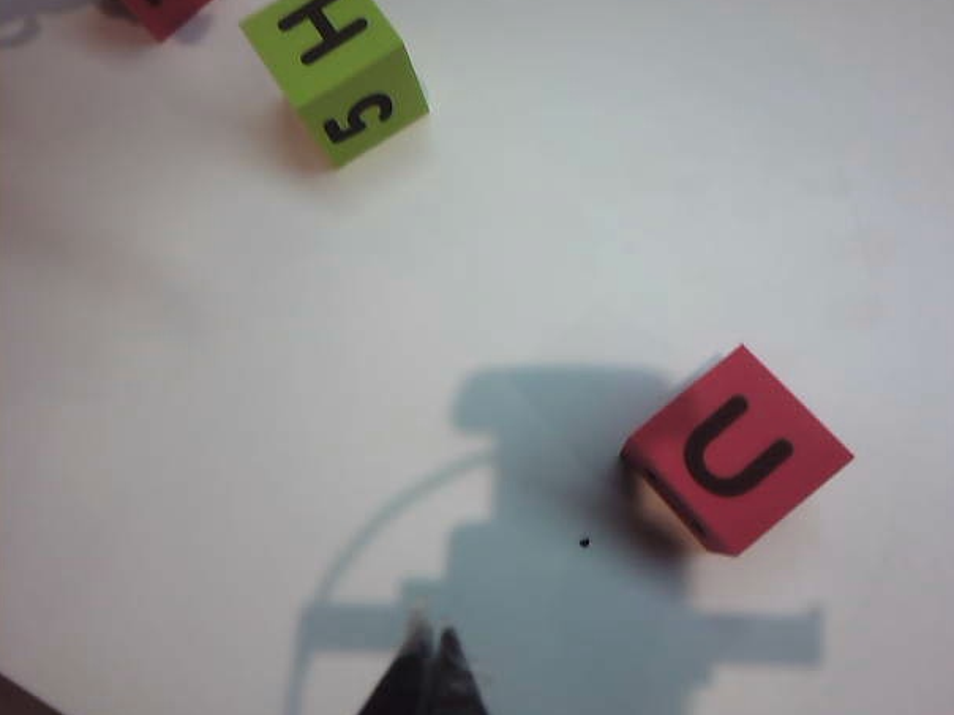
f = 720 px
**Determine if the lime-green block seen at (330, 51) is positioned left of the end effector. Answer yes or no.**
yes

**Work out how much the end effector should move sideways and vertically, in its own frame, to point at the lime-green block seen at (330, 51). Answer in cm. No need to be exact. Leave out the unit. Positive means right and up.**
(-6, 4)

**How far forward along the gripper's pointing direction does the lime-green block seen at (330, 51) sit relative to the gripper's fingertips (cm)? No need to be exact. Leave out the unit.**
25

